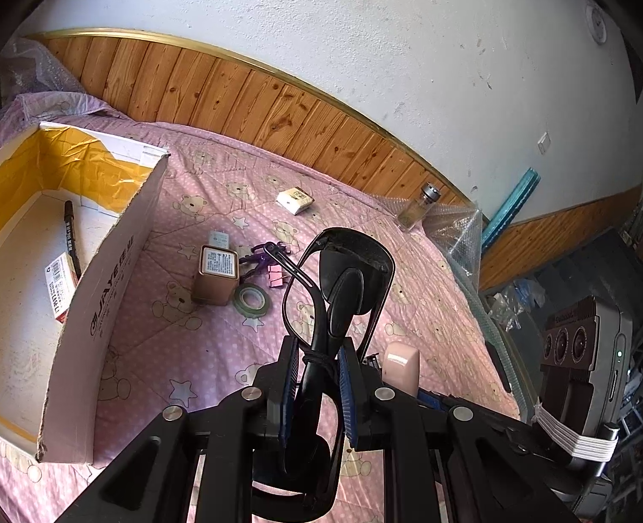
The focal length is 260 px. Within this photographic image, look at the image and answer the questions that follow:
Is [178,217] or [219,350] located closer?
[219,350]

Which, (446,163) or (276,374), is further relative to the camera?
(446,163)

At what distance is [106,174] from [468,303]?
0.968 m

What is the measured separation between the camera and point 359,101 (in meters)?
0.597

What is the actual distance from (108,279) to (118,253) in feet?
0.076

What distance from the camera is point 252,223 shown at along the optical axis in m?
0.429

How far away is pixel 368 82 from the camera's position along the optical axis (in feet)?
1.830

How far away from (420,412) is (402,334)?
38.3cm

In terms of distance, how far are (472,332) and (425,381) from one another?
345mm

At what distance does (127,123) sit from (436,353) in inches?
34.28

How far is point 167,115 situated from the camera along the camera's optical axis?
49.1 centimetres

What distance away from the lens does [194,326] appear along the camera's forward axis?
25.4 cm

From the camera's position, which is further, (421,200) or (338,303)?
(421,200)

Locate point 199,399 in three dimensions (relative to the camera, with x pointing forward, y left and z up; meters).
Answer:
(0.204, 0.117, -0.131)

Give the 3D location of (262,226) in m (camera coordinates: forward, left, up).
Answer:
(0.437, 0.101, 0.061)

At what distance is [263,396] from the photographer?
77mm

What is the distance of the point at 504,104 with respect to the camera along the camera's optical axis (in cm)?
62.4

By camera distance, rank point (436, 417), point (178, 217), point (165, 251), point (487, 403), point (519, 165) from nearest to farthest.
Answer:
1. point (436, 417)
2. point (165, 251)
3. point (178, 217)
4. point (487, 403)
5. point (519, 165)

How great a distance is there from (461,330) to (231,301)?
584 mm

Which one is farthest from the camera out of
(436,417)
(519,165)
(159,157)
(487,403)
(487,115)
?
(519,165)

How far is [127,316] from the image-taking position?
0.214m

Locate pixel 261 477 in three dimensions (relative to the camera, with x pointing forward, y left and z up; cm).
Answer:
(7.4, 2.3, -8.4)

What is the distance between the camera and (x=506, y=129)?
702 millimetres
